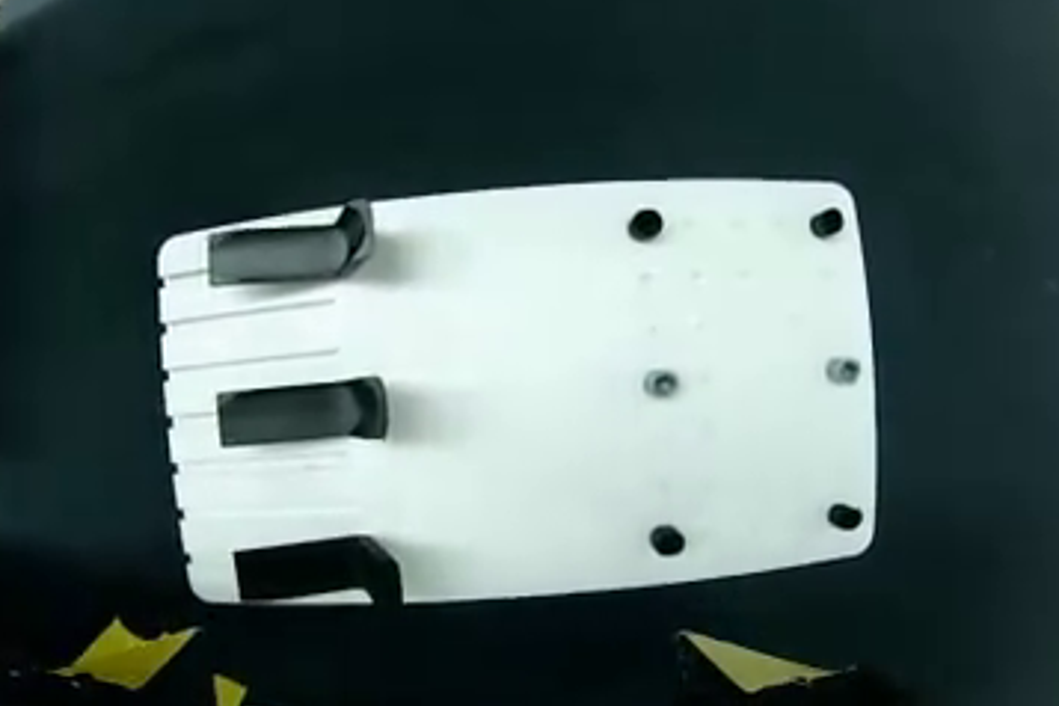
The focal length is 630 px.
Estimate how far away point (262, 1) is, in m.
0.244
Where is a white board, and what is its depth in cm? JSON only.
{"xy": [511, 318], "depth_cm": 23.3}
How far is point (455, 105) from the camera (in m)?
0.237
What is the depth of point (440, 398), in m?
0.237
